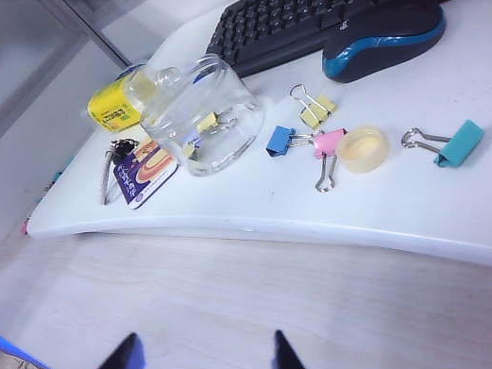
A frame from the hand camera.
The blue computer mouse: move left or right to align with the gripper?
left
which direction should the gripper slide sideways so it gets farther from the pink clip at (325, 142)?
left
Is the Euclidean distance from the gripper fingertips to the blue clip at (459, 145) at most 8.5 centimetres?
nope
